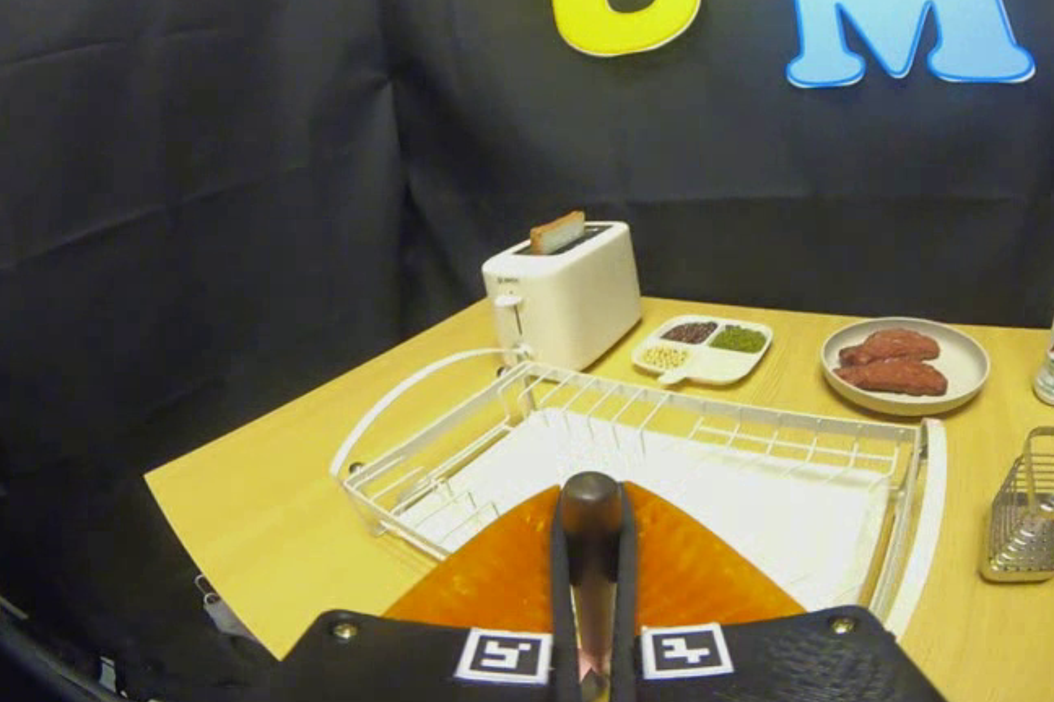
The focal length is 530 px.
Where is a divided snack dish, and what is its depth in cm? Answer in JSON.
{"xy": [700, 348], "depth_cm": 66.9}
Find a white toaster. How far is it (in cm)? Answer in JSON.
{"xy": [563, 301], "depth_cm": 62.7}
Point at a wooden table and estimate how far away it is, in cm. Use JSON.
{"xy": [259, 485], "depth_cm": 44.7}
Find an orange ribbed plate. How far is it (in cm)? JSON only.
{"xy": [495, 585], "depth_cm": 9.0}
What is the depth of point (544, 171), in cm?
97.8
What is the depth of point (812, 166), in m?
0.728
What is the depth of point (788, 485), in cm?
39.4
